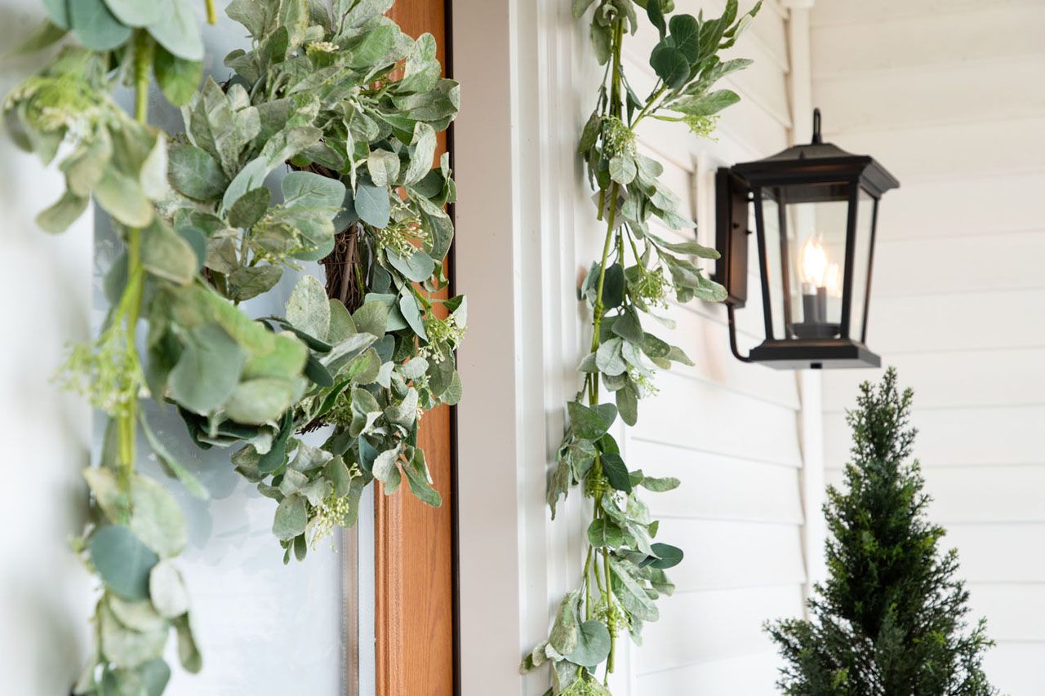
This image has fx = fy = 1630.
please estimate depth for pixel x=353, y=551
Measure in metres.
Answer:
2.03
How far away does the small evergreen tree sit from the point where this was shot? Measure in metres.
Answer:
2.56
Give me the range from the camera to the wall-mounted lantern. Measure in metres.
Answer:
2.72
Estimate how far from the lens the lantern roof cap is. Measure in metres.
Answer:
2.68
Find the real distance, not the image one, between the small evergreen tree at x=883, y=578 and the wall-mounted lantern at x=802, y=252. Measure in metres.
Answer:
0.55
How far does the lantern glass pane at x=812, y=257 lie from the point of view of this shot? Measure in metres.
Answer:
2.72
